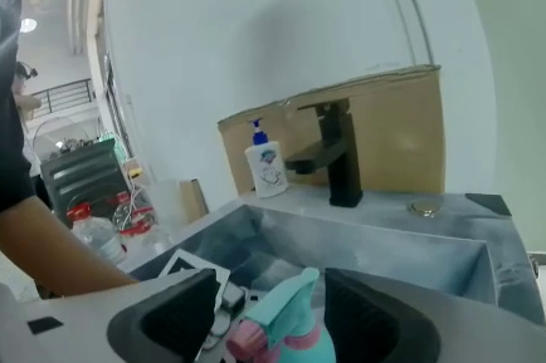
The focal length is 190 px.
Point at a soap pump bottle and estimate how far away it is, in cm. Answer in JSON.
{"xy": [266, 162], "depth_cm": 40.1}
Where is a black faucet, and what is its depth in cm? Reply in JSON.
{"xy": [336, 151], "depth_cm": 23.6}
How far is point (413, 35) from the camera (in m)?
0.225
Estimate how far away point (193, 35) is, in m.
0.588
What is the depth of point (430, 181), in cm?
26.6
